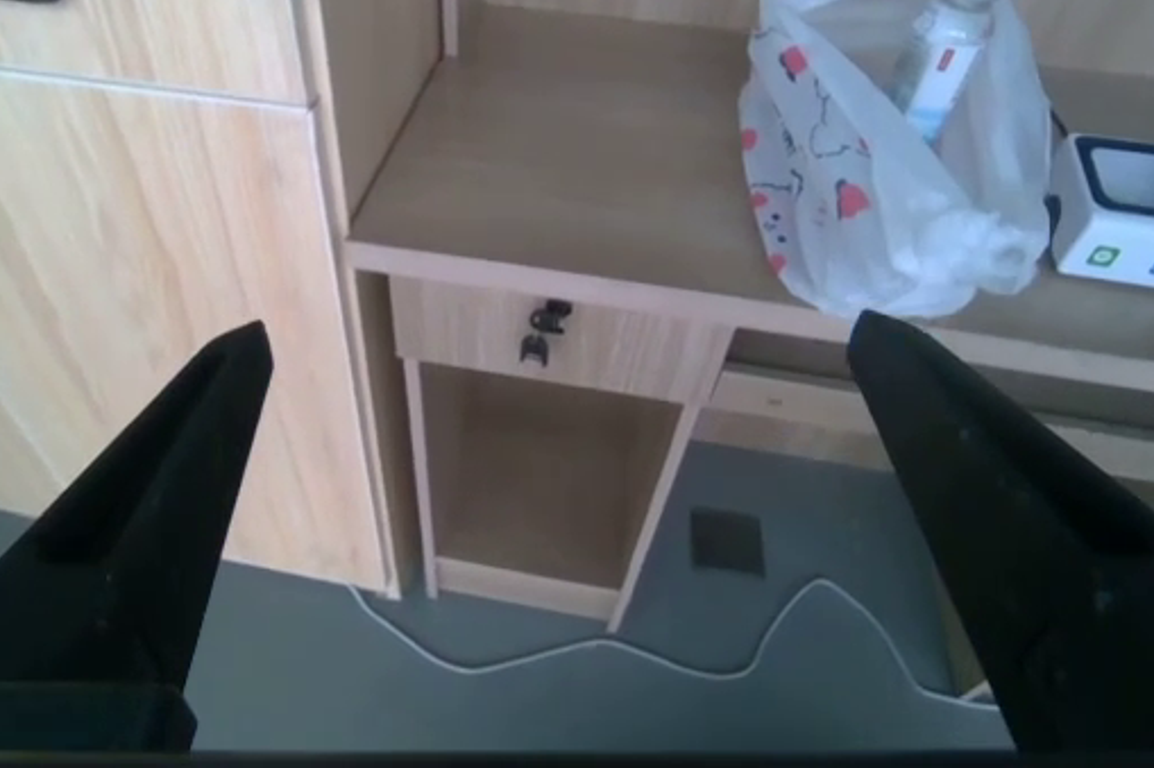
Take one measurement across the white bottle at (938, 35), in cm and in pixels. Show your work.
True size ≈ 4.5 cm
Endpoints: (914, 23), (975, 54)
Apparent size = √((975 − 914)² + (54 − 23)²) = 68 px
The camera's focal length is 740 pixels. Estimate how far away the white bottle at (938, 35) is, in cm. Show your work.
Depth = focal length × true size / apparent size = 740 × 4.5 / 68 = 49.0 cm
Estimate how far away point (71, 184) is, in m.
0.550
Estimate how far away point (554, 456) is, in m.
1.026
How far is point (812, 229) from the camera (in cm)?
50.1
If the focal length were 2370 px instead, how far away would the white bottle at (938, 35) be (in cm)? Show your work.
Depth = focal length × true size / apparent size = 2370 × 4.5 / 68 = 156.8 cm
